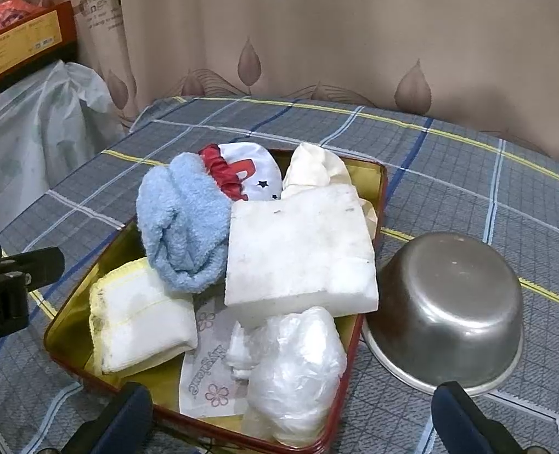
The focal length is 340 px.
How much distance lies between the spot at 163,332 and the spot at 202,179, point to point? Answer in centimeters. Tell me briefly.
About 9.5cm.

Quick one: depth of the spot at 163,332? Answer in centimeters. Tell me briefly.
17.5cm from the camera.

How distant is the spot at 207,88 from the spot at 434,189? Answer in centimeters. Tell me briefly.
Roughly 49.3cm.

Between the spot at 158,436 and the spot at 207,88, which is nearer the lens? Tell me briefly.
The spot at 158,436 is closest.

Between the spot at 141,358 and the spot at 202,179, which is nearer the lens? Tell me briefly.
The closer one is the spot at 141,358.

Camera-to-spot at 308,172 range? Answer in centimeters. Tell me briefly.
Close to 24.4cm.

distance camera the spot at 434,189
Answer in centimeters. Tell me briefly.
It's 32.5cm away.

